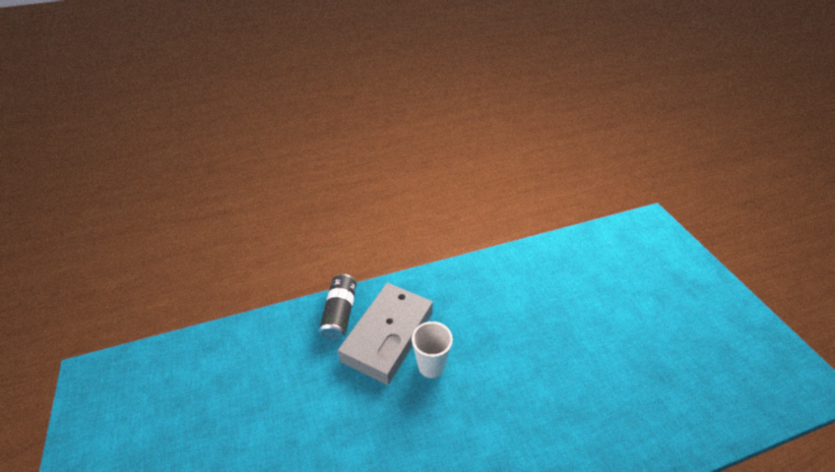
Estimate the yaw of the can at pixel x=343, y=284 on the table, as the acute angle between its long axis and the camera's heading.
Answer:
About 5 deg
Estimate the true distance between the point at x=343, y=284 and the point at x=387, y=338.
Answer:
About 15.2 cm
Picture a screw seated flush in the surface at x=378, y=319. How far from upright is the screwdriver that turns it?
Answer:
About 0 deg
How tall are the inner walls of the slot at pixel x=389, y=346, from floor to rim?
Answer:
About 0.6 cm
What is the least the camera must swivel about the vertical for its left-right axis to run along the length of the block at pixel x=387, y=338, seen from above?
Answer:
About 62 deg
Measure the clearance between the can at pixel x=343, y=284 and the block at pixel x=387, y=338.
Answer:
About 1.4 cm
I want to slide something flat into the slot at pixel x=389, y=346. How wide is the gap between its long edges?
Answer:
About 2.9 cm
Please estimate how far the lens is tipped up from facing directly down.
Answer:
About 45 deg
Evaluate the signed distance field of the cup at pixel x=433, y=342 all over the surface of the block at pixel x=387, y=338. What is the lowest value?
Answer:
About 2.3 cm
